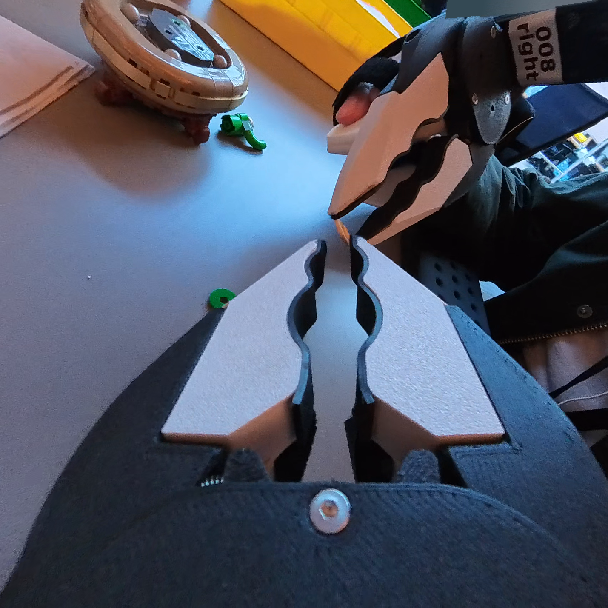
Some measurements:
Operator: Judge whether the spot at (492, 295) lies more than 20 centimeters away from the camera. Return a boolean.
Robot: true
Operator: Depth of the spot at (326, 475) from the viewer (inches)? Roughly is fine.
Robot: 7 inches
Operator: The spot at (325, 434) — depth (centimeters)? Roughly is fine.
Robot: 19 centimeters
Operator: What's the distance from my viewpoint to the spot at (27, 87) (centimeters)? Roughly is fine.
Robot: 21 centimeters
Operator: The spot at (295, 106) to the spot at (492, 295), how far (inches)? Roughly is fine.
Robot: 14 inches
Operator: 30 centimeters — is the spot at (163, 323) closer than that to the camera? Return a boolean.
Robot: true
